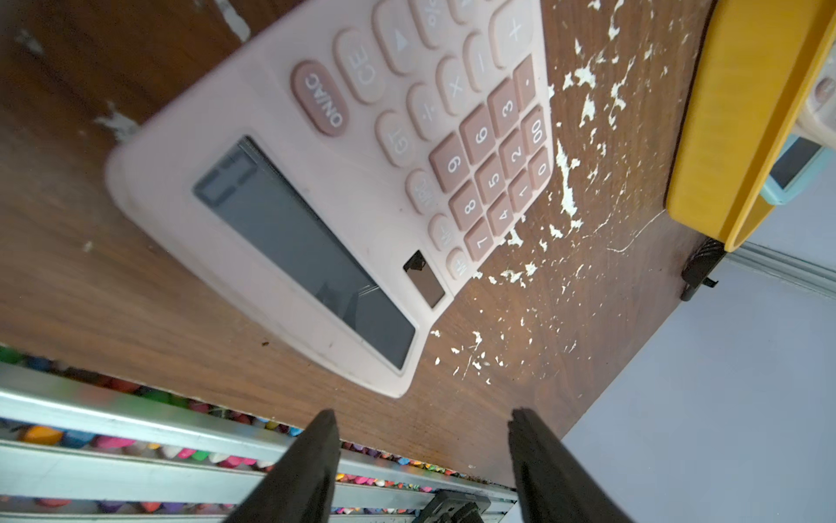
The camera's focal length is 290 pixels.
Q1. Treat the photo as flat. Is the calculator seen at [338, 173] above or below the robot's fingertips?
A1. In the photo, the calculator seen at [338, 173] is above the robot's fingertips.

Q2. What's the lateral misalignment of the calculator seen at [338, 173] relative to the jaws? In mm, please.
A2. 24 millimeters to the left.

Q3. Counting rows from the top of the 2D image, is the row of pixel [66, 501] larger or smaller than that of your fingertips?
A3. The row number is larger for pixel [66, 501].

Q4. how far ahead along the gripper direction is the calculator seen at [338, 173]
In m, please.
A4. About 0.024 meters, forward only.

